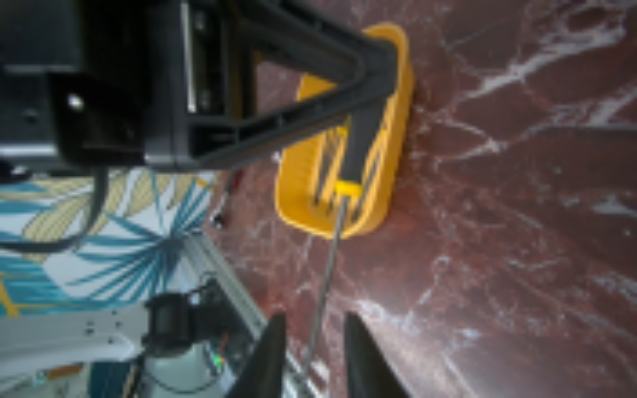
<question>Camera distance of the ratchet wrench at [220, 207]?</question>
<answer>about 21.7 inches</answer>
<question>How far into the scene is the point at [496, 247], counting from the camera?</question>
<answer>about 8.2 inches</answer>
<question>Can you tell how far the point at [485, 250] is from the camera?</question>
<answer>about 8.4 inches</answer>
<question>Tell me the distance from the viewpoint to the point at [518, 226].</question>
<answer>about 7.9 inches</answer>
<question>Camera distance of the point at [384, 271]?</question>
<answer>about 10.7 inches</answer>
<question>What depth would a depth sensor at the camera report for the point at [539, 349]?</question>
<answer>about 7.0 inches</answer>
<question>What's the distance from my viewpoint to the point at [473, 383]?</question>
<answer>about 7.9 inches</answer>
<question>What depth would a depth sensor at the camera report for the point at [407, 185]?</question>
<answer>about 10.7 inches</answer>
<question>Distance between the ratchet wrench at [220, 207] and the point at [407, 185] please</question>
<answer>about 17.4 inches</answer>
